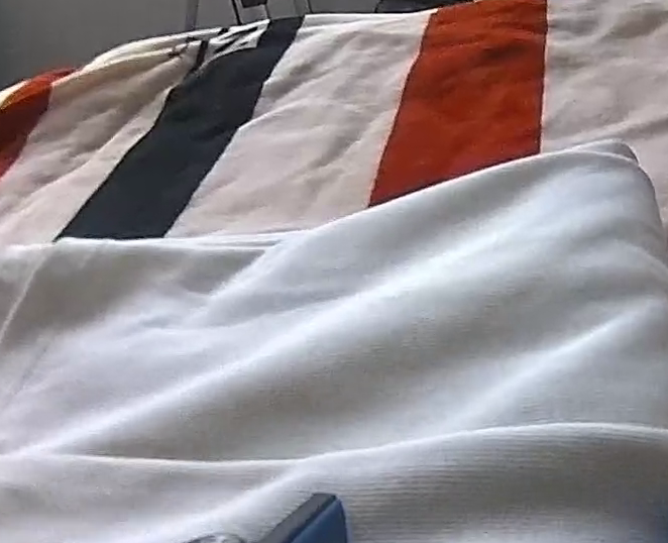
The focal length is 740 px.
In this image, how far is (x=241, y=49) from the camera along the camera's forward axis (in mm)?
603

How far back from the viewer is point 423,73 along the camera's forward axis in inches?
19.40

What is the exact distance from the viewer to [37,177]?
1.730ft

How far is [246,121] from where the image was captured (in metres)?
0.513

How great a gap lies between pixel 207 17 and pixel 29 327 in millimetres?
1465

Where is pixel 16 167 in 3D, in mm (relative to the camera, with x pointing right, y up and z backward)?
(-248, 81, -541)

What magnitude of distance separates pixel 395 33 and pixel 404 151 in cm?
17.5

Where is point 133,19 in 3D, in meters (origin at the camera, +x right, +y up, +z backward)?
(-0.508, 0.604, -1.723)

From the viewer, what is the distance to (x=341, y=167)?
0.432 m

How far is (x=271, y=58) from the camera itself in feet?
1.899

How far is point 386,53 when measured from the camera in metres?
0.535

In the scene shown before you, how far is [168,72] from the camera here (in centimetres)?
60.5

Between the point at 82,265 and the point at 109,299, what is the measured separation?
2.0 cm

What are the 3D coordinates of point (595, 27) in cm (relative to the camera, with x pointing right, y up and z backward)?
(17.8, 17.6, -49.1)

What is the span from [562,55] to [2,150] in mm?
433

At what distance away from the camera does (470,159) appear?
400 millimetres
